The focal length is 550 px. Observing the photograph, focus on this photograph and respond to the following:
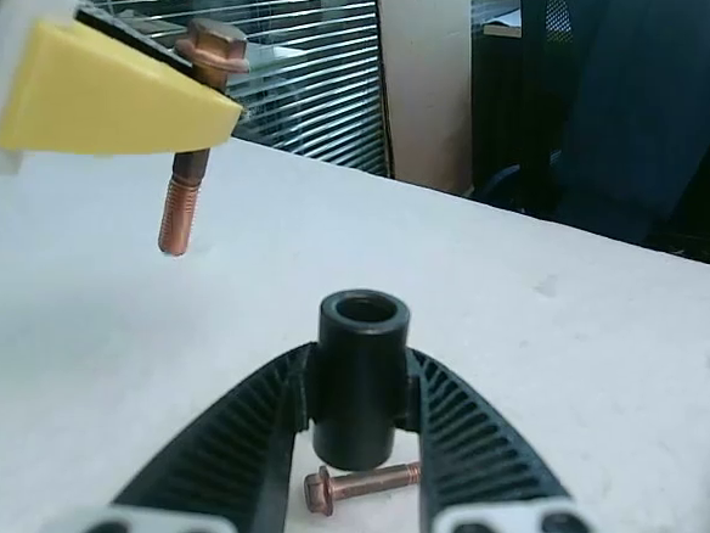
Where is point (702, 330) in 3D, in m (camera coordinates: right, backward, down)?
(0.223, -0.345, 0.041)

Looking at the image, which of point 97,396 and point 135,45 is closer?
point 135,45

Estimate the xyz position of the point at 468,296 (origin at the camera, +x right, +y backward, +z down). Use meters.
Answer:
(0.079, -0.379, 0.021)

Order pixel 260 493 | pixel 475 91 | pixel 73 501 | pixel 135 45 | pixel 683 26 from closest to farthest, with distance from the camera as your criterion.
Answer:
pixel 260 493
pixel 135 45
pixel 73 501
pixel 683 26
pixel 475 91

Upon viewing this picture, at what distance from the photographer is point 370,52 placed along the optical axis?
130.3cm

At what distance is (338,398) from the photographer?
0.400 feet

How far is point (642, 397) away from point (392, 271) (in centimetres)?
18.4

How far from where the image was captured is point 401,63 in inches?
53.17

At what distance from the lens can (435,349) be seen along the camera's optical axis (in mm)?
330

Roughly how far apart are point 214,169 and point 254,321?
272mm

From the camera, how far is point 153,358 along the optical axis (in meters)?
0.328

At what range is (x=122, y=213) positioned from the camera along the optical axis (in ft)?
1.615

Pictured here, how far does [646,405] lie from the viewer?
28.9 centimetres

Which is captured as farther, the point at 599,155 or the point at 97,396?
the point at 599,155

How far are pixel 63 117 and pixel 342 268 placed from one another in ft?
1.005

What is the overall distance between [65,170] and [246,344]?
35.8cm

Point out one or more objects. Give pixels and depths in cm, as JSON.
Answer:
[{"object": "held bolt", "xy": [180, 213], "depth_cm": 17.6}, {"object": "black sleeve", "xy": [362, 374], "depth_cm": 11.8}]

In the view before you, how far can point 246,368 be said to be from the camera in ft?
1.048
